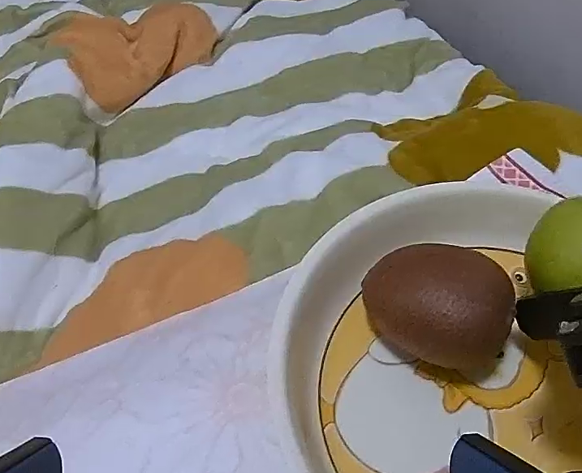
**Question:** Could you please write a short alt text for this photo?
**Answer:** A brown, egg-shaped fruit and a round green one sit in a pale dish with a cartoon design, beside striped bedding.

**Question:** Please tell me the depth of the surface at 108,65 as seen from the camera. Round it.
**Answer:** 0.70 m

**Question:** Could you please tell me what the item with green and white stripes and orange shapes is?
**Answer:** It looks like a piece of soft bedding, such as a blanket or quilt.

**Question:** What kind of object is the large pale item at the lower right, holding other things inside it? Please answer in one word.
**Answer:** Bowl

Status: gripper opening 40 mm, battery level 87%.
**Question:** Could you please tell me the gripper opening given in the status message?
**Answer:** The gripper opening is 40 mm.

